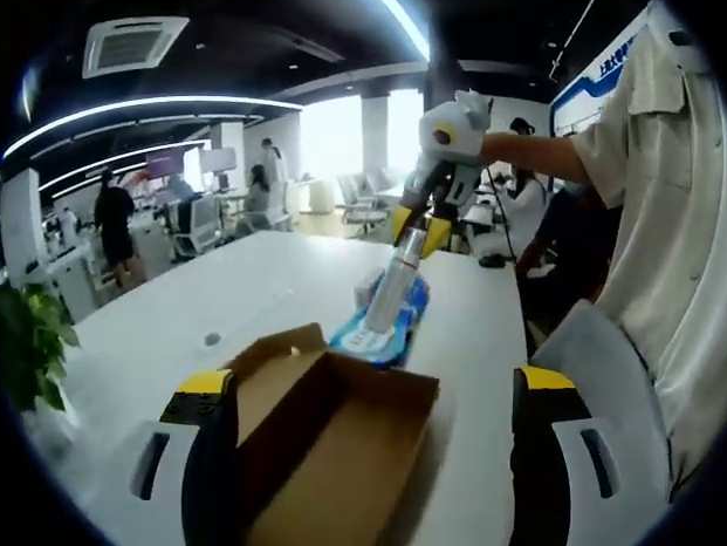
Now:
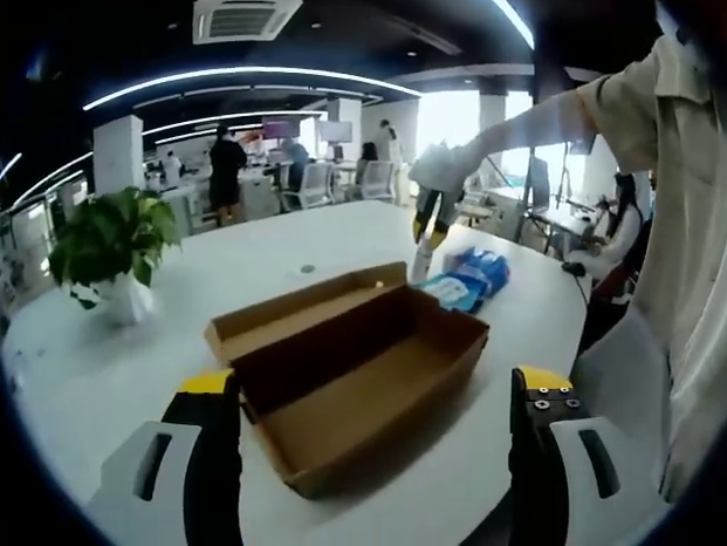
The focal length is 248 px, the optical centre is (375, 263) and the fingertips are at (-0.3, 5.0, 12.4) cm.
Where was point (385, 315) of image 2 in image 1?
[314, 391]
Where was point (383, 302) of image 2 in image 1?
[308, 379]
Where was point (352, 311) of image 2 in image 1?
[279, 406]
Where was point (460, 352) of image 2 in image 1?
[419, 423]
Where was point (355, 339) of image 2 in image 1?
[293, 430]
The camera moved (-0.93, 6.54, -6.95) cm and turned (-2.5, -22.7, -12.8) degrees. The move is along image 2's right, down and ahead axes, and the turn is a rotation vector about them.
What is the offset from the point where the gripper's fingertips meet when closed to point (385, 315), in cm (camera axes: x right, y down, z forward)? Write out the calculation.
Same point in image 1: (314, 391)
Lens distortion: too large to triangulate
Estimated depth ≈ 37.5 cm
Right of the camera = (x − centre x) × depth ÷ focal length = (385 − 375) × 37.5 ÷ 248 = 1.5 cm
Down from the camera = (y − centre y) × depth ÷ focal length = (315 − 263) × 37.5 ÷ 248 = 7.9 cm
Offset = (right, down, depth) − fingertips = (1.5, 7.9, 37.5) − (-0.3, 5.0, 12.4) = (1.8, 2.9, 25.1) cm
If I closed now, would that point be between the fingertips? no
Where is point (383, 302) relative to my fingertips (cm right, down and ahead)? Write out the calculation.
Same point in image 1: (308, 379)
Lens distortion: too large to triangulate
Estimated depth ≈ 36.6 cm
Right of the camera = (x − centre x) × depth ÷ focal length = (383 − 375) × 36.6 ÷ 248 = 1.2 cm
Down from the camera = (y − centre y) × depth ÷ focal length = (302 − 263) × 36.6 ÷ 248 = 5.8 cm
Offset = (right, down, depth) − fingertips = (1.2, 5.8, 36.6) − (-0.3, 5.0, 12.4) = (1.5, 0.8, 24.2) cm
If I closed now, would that point be between the fingertips? no
